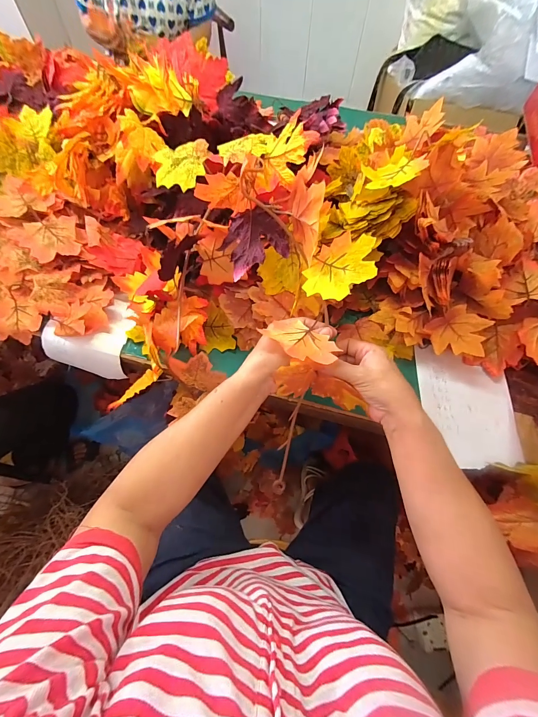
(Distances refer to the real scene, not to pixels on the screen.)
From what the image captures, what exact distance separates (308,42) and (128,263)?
2.000 metres

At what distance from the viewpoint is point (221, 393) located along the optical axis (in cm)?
34.4

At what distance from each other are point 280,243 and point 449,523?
0.353 metres

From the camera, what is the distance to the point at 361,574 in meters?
0.529

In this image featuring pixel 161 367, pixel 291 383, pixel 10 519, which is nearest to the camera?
pixel 291 383

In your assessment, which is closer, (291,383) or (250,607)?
(250,607)

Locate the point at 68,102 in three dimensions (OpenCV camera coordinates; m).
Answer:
(-0.337, -0.431, 0.509)

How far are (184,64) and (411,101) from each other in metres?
0.976

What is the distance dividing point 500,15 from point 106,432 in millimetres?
1825

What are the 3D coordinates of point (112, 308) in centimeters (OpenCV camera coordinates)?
(-27.6, -8.9, 53.6)

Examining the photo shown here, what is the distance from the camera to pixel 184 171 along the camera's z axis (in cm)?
42.5

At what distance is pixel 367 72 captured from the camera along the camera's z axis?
1.666 metres

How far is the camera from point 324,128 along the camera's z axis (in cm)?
57.3

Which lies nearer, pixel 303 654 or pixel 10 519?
pixel 303 654

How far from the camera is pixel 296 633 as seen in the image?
261mm

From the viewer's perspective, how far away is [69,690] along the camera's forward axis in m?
0.170

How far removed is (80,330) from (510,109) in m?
1.559

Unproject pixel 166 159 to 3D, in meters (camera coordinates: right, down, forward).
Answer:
(-0.146, -0.282, 0.430)

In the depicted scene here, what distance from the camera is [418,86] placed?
1.154 metres

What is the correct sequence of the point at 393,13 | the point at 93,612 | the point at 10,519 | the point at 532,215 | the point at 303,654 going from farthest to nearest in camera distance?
the point at 393,13 > the point at 10,519 > the point at 532,215 > the point at 303,654 > the point at 93,612

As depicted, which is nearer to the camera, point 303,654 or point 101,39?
point 303,654

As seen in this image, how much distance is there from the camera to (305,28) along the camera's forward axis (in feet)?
5.385

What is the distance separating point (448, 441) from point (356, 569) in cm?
29.0
